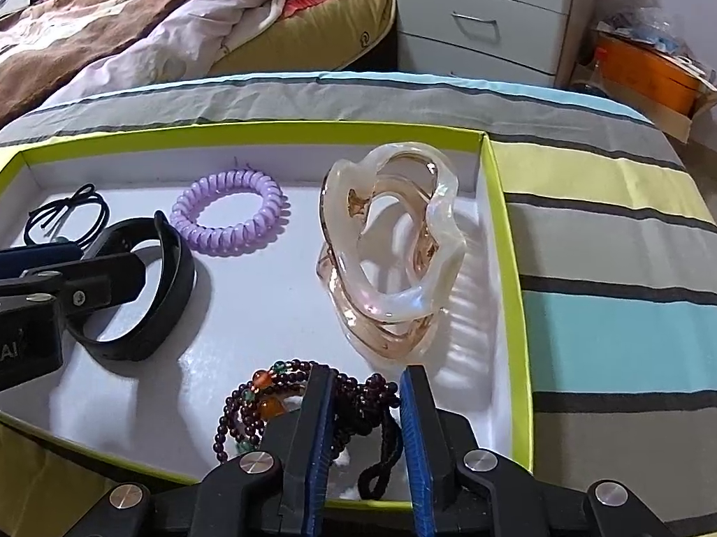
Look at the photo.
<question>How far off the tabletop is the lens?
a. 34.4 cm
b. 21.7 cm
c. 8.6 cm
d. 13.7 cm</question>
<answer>d. 13.7 cm</answer>
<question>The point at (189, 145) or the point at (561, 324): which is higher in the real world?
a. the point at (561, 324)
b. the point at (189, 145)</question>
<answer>b. the point at (189, 145)</answer>
